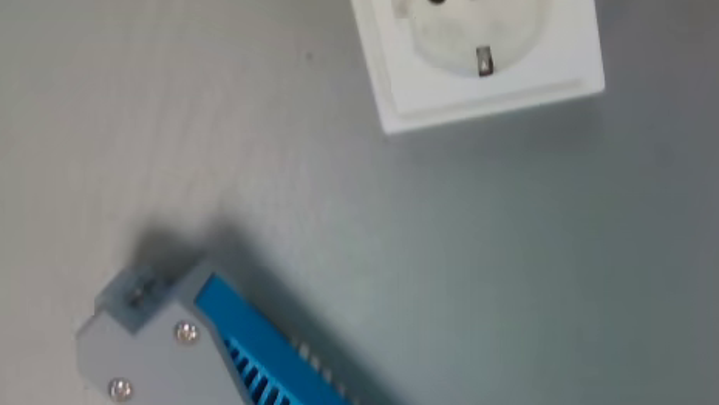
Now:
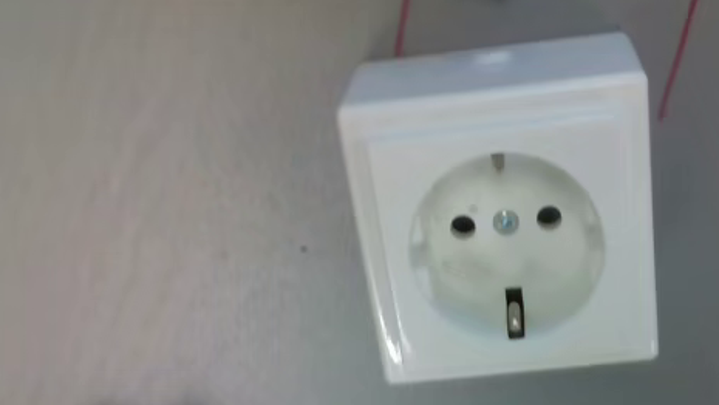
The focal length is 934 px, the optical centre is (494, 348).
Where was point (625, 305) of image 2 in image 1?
[572, 40]
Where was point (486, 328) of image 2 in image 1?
[461, 71]
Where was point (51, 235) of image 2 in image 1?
[100, 60]
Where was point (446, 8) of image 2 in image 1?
out of view
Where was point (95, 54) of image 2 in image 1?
out of view
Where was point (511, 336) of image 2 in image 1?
[481, 74]
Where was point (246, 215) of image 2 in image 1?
[260, 29]
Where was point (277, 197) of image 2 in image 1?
[284, 10]
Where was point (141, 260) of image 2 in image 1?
[175, 77]
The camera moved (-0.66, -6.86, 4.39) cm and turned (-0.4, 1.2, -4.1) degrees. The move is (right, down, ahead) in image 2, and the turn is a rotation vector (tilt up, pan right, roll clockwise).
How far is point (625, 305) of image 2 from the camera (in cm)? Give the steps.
Same point in image 1: (572, 40)
Lens distortion: small
Without the rotation = (572, 40) rotated by (0.4, -1.2, 4.1) degrees = (575, 39)
Parallax in y = 39 - 305 = -266 px
Pixels from centre = 39 - 348 = -309 px
Depth = (focal length * move down - pixels from centre * move ahead) / parallax = (934 * (-6.86) - (-309) * 4.39) / (-266) = (-6407.24 - (-1356.51)) / (-266) = -5050.73 / (-266) = 19.0 cm
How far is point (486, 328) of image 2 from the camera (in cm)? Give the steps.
Same point in image 1: (461, 71)
Lens distortion: small
Without the rotation = (461, 71) rotated by (0.4, -1.2, 4.1) degrees = (462, 61)
Parallax in y = 61 - 328 = -267 px
Pixels from centre = 61 - 348 = -287 px
Depth = (focal length * move down - pixels from centre * move ahead) / parallax = (934 * (-6.86) - (-287) * 4.39) / (-267) = (-6407.24 - (-1259.93)) / (-267) = -5147.31 / (-267) = 19.3 cm
